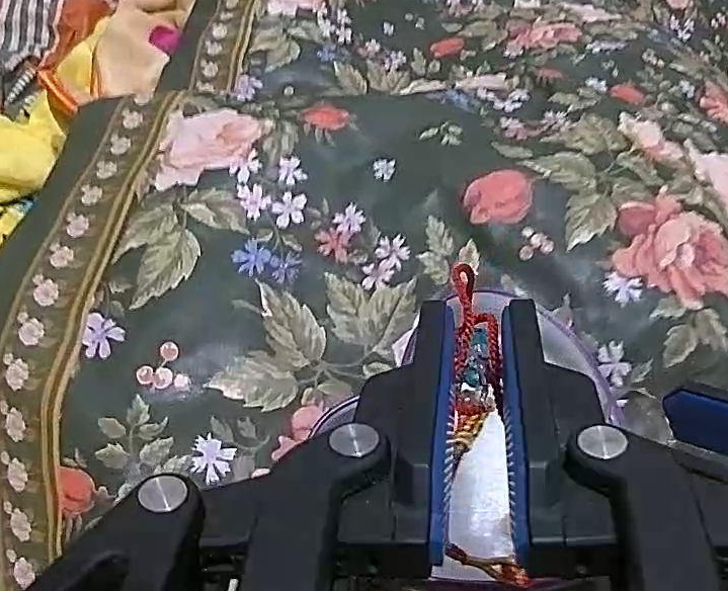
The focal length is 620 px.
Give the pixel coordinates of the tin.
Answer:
[570,337]

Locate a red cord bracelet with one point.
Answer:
(470, 373)

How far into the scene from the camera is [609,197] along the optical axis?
24.2 cm

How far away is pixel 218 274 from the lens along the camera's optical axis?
0.226 metres

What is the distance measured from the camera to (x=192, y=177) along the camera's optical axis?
0.816 feet

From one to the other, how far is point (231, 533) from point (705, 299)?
8.10 inches

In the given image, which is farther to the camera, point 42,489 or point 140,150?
point 140,150

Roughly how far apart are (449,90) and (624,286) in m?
0.140

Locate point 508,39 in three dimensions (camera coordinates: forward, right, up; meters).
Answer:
(0.429, 0.106, 0.191)

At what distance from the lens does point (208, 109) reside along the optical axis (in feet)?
0.929

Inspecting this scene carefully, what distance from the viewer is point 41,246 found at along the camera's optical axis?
0.237 meters

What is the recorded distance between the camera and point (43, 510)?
18.5cm

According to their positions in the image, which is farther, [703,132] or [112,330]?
[703,132]

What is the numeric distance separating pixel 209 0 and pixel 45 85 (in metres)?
0.190

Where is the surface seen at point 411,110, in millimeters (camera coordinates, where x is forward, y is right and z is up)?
(276, 21, 84)

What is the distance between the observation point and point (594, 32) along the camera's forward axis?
40.5 cm

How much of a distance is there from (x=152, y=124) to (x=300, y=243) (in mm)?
107

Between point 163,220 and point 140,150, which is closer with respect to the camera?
point 163,220

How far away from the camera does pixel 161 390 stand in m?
0.201
